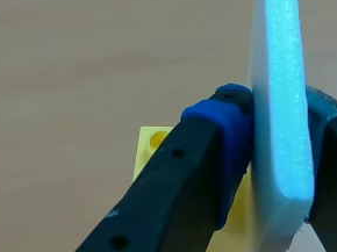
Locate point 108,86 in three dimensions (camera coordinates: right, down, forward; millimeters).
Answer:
(-32, -22, 256)

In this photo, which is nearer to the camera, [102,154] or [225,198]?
[225,198]

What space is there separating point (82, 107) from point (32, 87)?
35mm

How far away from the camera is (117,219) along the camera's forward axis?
0.075 meters

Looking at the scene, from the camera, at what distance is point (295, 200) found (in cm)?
7.5

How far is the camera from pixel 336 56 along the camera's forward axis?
0.799 feet

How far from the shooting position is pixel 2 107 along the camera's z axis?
25.9 cm

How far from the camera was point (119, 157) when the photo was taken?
0.232m

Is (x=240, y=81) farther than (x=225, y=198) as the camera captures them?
Yes

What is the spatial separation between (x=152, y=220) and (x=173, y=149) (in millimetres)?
22

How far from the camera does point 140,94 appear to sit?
250 millimetres

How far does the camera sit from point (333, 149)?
0.310 ft

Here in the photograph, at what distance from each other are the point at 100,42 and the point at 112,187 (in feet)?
0.309

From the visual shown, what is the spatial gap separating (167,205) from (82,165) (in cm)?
16.2

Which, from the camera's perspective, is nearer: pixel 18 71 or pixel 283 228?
pixel 283 228

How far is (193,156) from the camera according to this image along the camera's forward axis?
0.090 m

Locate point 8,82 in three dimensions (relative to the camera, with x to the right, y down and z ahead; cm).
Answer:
(-8.9, -2.5, 26.8)
